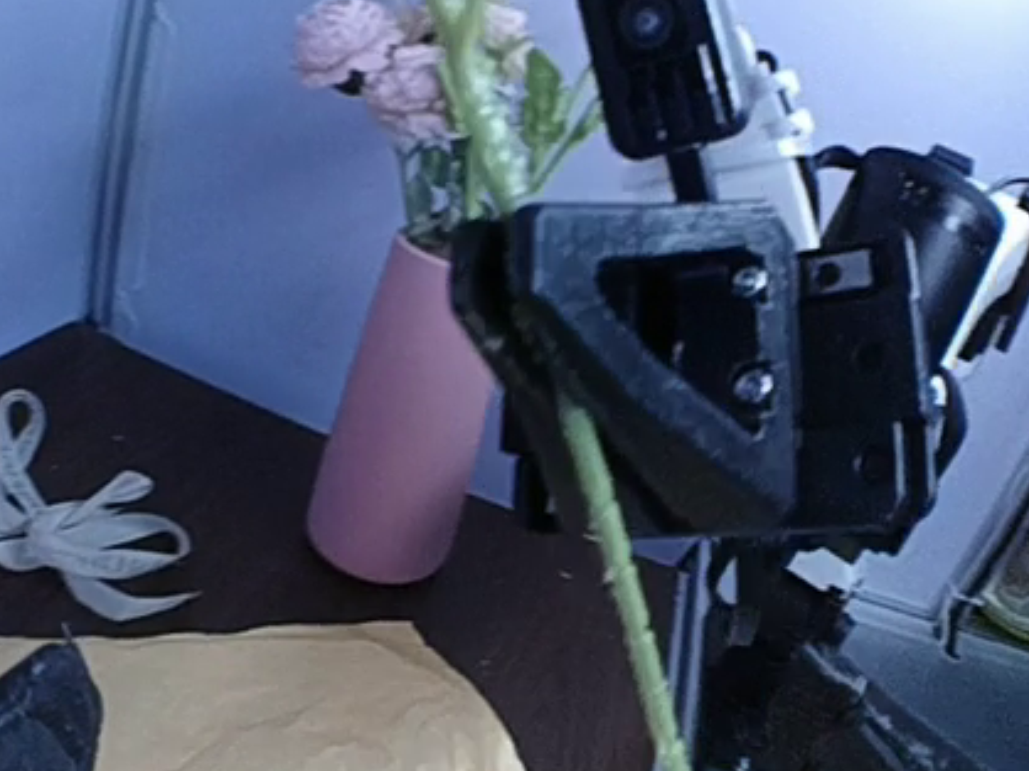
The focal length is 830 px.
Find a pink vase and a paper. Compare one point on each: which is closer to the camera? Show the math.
Pink vase: at (397, 461), depth ≈ 58.8 cm
Paper: at (326, 732), depth ≈ 46.2 cm
Depths: 46.2 < 58.8
Closer: paper
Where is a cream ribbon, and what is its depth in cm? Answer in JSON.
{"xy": [70, 535], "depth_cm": 55.9}
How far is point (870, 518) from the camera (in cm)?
13.4
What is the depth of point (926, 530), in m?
0.703
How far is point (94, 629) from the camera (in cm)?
50.4
